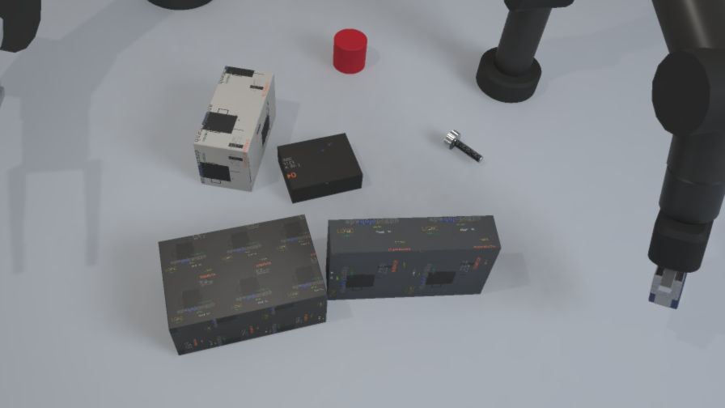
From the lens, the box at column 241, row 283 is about 61.6 cm away.
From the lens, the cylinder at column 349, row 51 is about 85.4 cm away.
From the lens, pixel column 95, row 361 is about 62.1 cm away.
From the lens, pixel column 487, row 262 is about 64.1 cm away.
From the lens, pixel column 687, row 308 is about 70.4 cm away.
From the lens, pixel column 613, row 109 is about 88.4 cm away.
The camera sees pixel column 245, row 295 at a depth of 60.9 cm.
